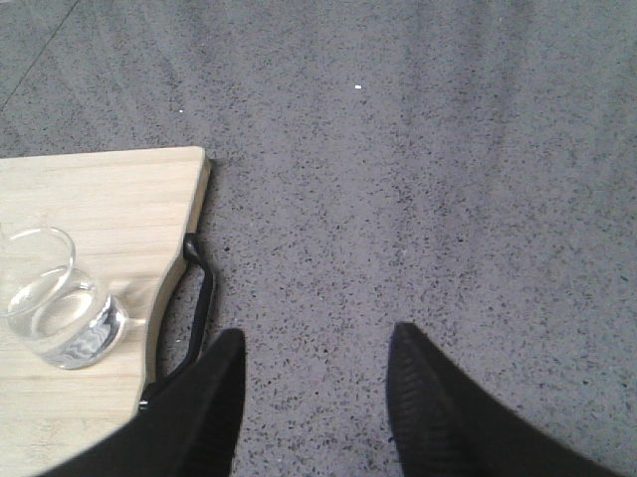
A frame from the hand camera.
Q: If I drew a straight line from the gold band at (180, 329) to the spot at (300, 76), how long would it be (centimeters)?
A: No gold band in view, so I can't say.
Q: the depth at the spot at (97, 390) (centimeters)?
A: 24.1 cm, roughly.
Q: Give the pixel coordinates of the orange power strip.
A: No orange power strip in view, so I can't say.
